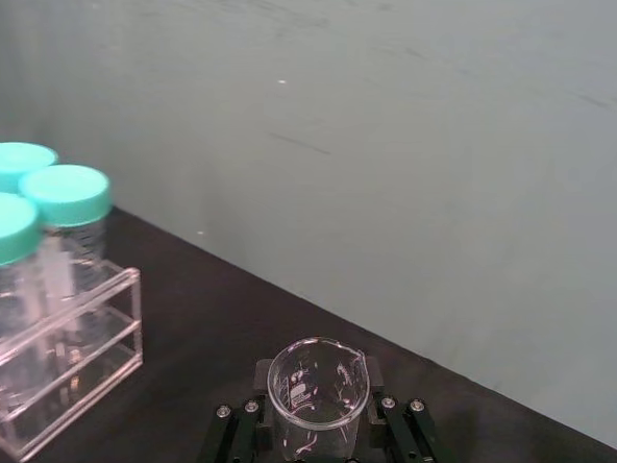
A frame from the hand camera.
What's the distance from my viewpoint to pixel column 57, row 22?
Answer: Estimated at 786 millimetres.
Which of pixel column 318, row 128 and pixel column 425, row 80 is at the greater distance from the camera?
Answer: Looks like pixel column 318, row 128.
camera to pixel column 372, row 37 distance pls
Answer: Roughly 557 millimetres.
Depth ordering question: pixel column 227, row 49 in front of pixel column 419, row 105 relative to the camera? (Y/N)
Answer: N
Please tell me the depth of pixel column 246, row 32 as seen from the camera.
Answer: Depth: 632 millimetres.
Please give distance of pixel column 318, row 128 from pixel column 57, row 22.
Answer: Just about 579 millimetres.
